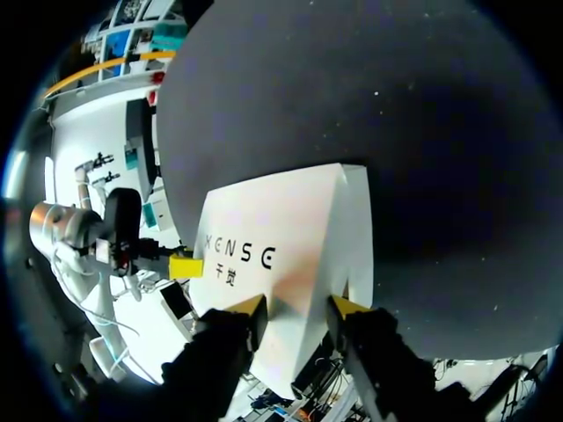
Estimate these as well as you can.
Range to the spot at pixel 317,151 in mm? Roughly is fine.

around 157mm

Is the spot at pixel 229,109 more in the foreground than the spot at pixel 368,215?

no

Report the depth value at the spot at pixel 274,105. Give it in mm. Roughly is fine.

around 165mm

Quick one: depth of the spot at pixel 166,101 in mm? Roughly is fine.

around 374mm

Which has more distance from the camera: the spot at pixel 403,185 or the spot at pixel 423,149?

the spot at pixel 403,185

